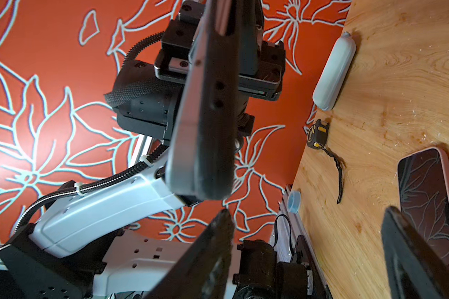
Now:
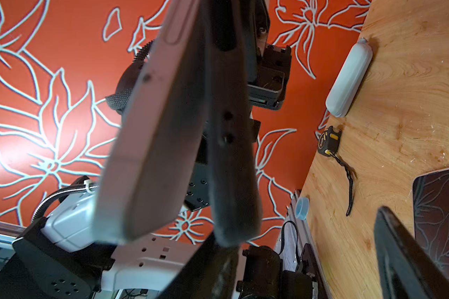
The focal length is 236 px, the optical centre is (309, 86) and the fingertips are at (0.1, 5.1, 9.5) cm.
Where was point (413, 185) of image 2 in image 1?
[398, 168]
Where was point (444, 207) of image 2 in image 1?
[429, 190]
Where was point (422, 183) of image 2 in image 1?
[406, 165]
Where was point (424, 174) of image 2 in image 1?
[407, 155]
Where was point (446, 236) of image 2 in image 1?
[433, 219]
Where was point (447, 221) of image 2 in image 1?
[432, 203]
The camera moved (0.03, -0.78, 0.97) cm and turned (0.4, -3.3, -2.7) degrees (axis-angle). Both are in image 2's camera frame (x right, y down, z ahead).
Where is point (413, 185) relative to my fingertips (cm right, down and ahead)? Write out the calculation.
Match in image 1: (398, 168)
Lens distortion: small, but non-square pixels can throw off triangulation
Depth by eye ≈ 30.6 cm
Right of the camera ≈ 13.5 cm
Down from the camera ≈ 12.1 cm
Offset = (right, down, depth) - fingertips = (13.5, 12.1, 30.6) - (0.1, 5.1, 9.5) = (13.4, 7.0, 21.1) cm
Between the fingers? no
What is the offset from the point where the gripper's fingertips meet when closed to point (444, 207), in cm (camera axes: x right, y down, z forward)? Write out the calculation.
Match in image 1: (429, 190)
Lens distortion: small
Without the rotation = (429, 190) rotated by (-0.4, 3.3, 2.7) degrees = (442, 201)
Shift in y = 201 - 207 = -6 px, too small to triangulate
Depth by eye ≈ 25.6 cm
Right of the camera ≈ 14.7 cm
Down from the camera ≈ 12.3 cm
Offset = (right, down, depth) - fingertips = (14.7, 12.3, 25.6) - (0.1, 5.1, 9.5) = (14.6, 7.2, 16.1) cm
Between the fingers? no
